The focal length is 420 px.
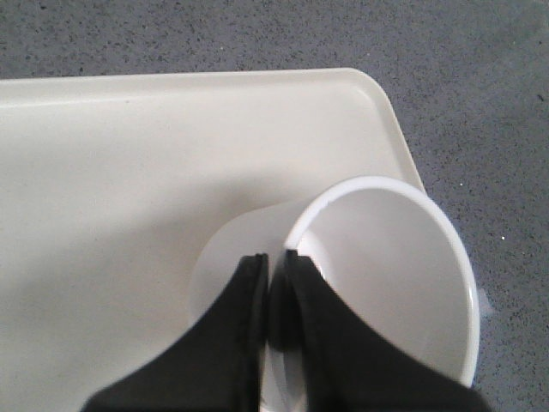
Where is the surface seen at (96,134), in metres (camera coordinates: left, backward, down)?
(0.098, -0.232, -0.029)

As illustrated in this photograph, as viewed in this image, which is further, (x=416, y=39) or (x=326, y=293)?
(x=416, y=39)

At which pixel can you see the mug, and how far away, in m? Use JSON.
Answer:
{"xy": [386, 266], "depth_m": 0.191}

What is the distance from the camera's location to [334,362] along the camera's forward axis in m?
0.07

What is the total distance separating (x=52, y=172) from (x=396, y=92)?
0.907 feet

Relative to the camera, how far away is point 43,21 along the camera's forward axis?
0.791 feet

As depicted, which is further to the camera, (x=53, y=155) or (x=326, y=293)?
(x=53, y=155)

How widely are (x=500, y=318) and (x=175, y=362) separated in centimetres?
34.1

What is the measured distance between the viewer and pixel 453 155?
0.38 metres

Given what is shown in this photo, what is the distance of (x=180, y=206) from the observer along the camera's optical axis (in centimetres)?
24.2

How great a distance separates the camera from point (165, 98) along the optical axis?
10.16 inches

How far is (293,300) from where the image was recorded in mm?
98

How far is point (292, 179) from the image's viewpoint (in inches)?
11.19

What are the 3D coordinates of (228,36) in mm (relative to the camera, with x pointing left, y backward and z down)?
(33, -300, -107)

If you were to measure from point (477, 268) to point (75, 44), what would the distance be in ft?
1.09

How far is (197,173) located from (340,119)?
126 mm

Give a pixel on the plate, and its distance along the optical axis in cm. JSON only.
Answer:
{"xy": [129, 171], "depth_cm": 23.5}

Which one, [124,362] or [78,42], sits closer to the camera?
[124,362]

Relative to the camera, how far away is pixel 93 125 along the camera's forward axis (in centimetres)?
23.3
